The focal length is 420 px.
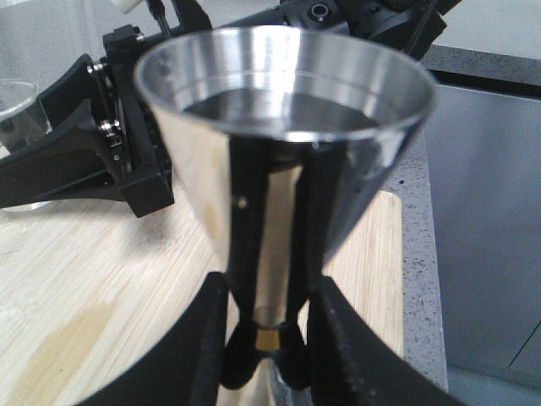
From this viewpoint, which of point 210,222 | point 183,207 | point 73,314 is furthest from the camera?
point 183,207

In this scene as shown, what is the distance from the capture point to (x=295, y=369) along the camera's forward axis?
0.116 meters

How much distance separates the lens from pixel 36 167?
21.2 cm

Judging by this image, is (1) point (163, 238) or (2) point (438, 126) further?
(2) point (438, 126)

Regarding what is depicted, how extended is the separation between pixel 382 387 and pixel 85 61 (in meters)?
0.237

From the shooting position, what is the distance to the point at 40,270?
8.12 inches

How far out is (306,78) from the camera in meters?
0.117

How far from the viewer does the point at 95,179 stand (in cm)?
22.4

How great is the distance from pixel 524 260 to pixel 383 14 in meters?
0.714

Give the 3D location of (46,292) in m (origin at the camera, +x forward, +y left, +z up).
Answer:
(0.196, 0.105, -0.049)

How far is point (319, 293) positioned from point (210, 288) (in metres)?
0.028

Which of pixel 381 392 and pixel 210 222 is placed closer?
pixel 381 392

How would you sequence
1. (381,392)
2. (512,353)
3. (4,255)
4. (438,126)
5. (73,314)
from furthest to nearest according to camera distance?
(512,353) → (438,126) → (4,255) → (73,314) → (381,392)

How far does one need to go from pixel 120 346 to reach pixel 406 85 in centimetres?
15.1

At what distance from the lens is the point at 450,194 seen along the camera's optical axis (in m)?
0.745

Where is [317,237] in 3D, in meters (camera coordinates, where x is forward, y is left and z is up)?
(0.089, -0.010, -0.011)

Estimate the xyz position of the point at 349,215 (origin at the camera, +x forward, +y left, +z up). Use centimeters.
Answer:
(9.4, -1.8, -0.7)

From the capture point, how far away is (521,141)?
0.649 metres

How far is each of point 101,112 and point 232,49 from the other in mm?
120

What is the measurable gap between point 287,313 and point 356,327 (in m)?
0.022

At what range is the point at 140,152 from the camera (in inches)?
7.58

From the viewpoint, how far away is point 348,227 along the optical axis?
109mm

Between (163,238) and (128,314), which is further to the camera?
(163,238)
